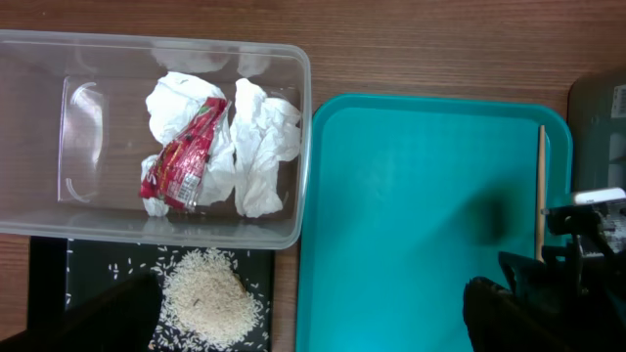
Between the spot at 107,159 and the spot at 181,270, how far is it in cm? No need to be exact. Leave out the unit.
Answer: 16
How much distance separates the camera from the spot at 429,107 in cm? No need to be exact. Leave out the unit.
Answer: 37
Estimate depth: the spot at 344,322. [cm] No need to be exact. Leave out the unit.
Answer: 38
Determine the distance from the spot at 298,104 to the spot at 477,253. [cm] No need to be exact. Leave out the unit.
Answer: 28
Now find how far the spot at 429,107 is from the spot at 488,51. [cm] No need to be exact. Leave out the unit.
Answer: 10
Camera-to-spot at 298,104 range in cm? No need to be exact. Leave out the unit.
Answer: 37
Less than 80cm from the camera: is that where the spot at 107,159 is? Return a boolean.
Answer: true
